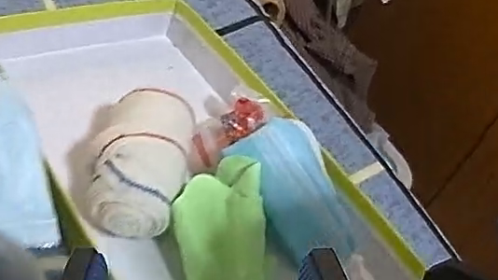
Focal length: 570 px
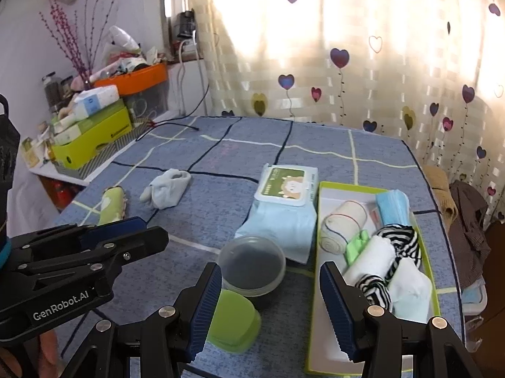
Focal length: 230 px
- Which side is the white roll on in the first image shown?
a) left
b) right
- a
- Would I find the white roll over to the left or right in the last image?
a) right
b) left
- a
